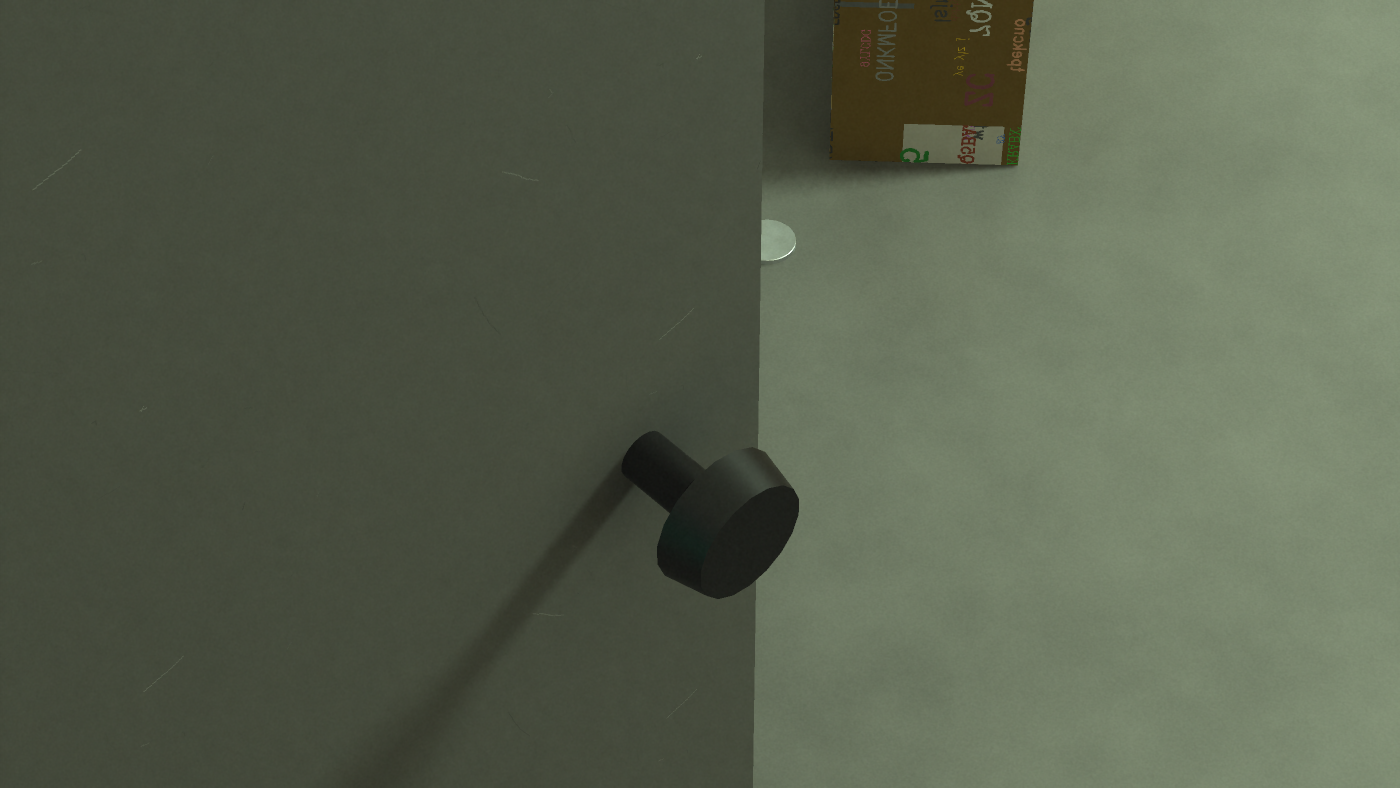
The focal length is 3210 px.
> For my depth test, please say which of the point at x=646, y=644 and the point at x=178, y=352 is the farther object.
The point at x=646, y=644
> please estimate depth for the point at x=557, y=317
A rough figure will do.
Approximately 53 cm
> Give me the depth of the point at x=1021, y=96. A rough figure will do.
Approximately 101 cm
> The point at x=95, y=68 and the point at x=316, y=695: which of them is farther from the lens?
The point at x=316, y=695
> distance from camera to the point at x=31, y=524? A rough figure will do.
Approximately 46 cm
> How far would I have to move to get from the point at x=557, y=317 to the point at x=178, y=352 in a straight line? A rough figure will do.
Approximately 8 cm
